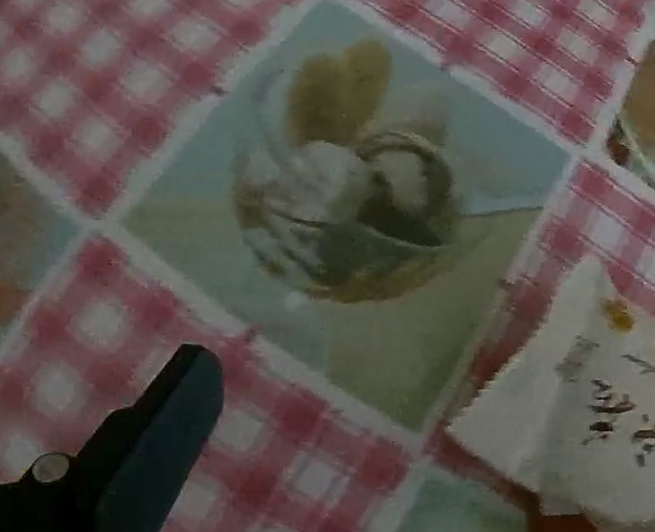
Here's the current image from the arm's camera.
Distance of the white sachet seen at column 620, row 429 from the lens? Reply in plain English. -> The distance between the lens and the white sachet seen at column 620, row 429 is 12.2 cm.
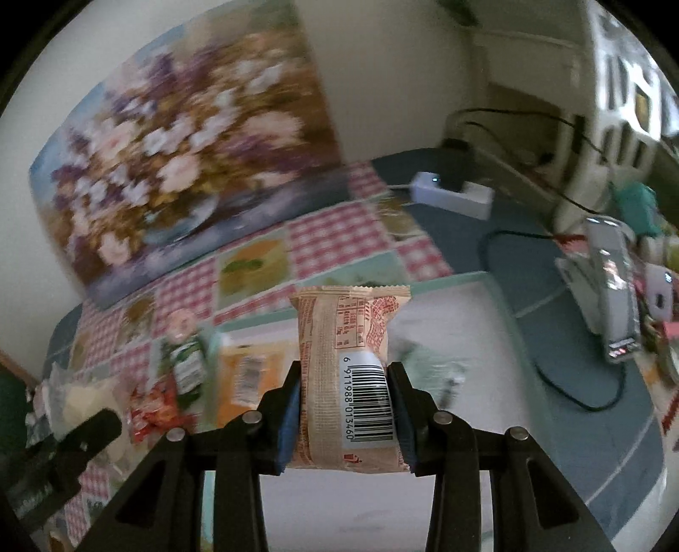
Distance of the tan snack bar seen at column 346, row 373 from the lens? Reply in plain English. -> The distance between the lens and the tan snack bar seen at column 346, row 373 is 9.5 cm.
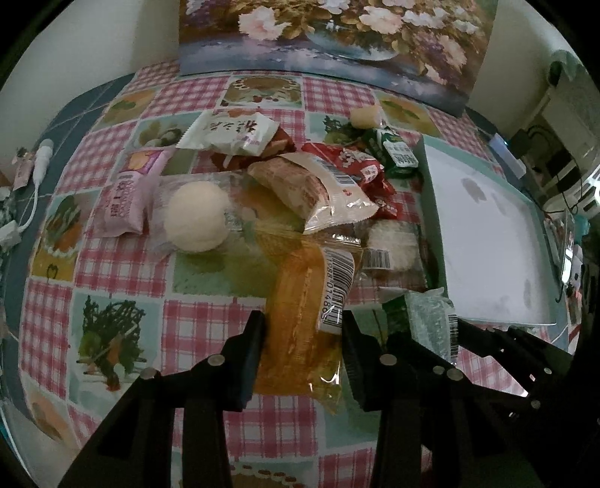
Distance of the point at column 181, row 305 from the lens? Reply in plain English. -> The distance between the lens and the point at column 181, row 305 is 16.5 cm.
